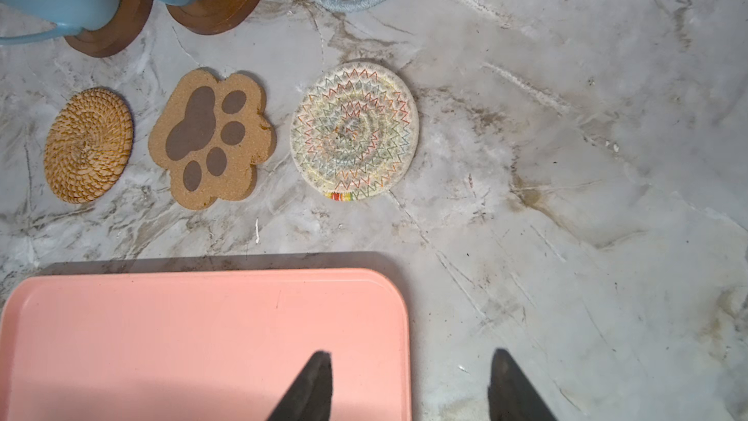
Depth-wise, along the approach, the pink tray @ (138, 320) lies in front of the fingers by 14.6 cm.
Depth-wise, along the approach, the wooden disc coaster @ (111, 25) lies in front of the fingers by 30.5 cm.
Taken left-right from the claw, the wooden disc coaster @ (111, 25) is located 30.2 cm left.
The off-center distance of the pink tray @ (138, 320) from the gripper centerline is 23.2 cm left.
Looking through the wrist camera, the vertical separation between the gripper's forward line and the wooden disc coaster @ (111, 25) is 5.5 cm up.
